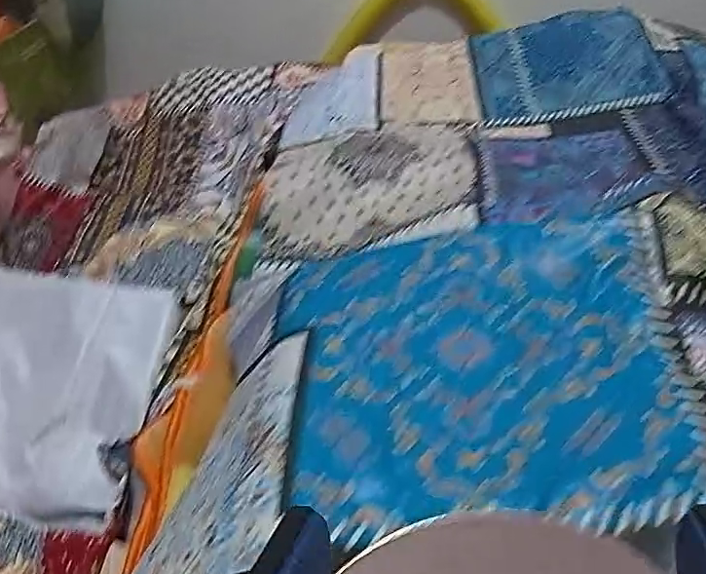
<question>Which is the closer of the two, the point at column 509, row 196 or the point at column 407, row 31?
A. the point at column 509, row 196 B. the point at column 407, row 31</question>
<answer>A</answer>
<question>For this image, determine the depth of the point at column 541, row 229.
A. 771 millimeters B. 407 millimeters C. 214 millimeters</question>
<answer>B</answer>
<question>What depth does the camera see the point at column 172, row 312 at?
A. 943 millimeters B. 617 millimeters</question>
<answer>B</answer>
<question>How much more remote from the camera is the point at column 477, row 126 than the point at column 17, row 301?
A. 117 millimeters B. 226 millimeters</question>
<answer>A</answer>
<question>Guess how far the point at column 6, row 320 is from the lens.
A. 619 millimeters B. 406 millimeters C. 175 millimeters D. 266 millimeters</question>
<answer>A</answer>
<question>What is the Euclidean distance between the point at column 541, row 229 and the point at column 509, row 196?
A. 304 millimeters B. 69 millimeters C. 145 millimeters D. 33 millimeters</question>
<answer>C</answer>
